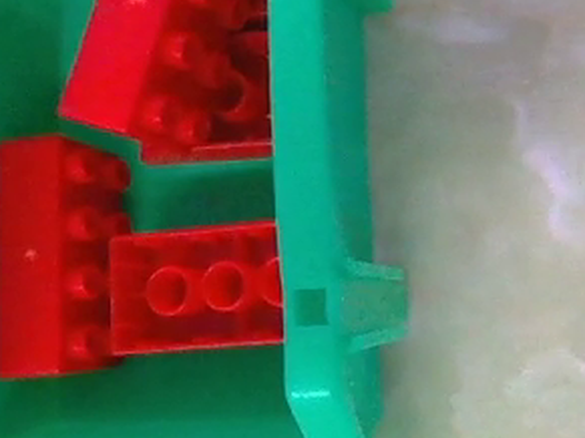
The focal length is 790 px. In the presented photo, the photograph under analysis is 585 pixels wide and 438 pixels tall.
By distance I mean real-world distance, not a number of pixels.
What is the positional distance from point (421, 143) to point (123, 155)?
0.092 m

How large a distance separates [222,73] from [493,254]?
3.44 inches

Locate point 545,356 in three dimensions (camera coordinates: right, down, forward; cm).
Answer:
(6.8, 3.7, 20.4)

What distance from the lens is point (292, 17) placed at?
0.154 m

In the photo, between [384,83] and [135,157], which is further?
[135,157]

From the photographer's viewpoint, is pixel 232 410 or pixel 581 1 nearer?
pixel 581 1

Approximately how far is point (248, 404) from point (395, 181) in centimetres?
7.6

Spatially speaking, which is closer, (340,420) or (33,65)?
(340,420)

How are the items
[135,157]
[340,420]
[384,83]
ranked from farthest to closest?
[135,157] > [384,83] > [340,420]

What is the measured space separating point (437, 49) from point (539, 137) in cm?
4.0

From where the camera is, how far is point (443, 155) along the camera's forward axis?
22.0 centimetres

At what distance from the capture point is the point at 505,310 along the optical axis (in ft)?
0.687

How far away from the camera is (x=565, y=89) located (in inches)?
8.22

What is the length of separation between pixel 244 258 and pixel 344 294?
0.067m

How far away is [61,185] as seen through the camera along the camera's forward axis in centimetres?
22.2

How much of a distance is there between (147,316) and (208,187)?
4.3cm

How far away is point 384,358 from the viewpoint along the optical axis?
0.220 m

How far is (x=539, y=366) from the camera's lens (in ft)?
0.672

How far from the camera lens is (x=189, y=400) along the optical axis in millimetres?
236

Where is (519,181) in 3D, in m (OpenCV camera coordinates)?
(0.063, -0.010, 0.211)

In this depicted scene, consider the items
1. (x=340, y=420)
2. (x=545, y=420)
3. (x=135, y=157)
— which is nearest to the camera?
(x=340, y=420)

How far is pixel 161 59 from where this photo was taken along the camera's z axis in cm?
19.1

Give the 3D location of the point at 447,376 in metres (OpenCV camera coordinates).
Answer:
(0.043, 0.044, 0.213)
